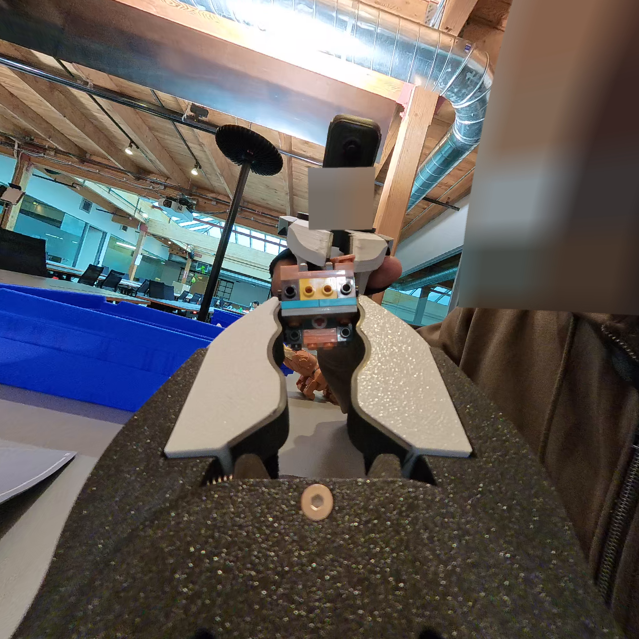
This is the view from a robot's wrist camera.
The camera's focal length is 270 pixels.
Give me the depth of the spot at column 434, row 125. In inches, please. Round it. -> 108 inches
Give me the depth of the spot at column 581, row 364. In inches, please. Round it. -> 9 inches
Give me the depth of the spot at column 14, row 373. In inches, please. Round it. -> 11 inches
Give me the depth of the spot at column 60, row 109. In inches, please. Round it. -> 159 inches
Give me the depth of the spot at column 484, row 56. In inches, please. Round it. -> 61 inches
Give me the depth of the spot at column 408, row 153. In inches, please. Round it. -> 76 inches
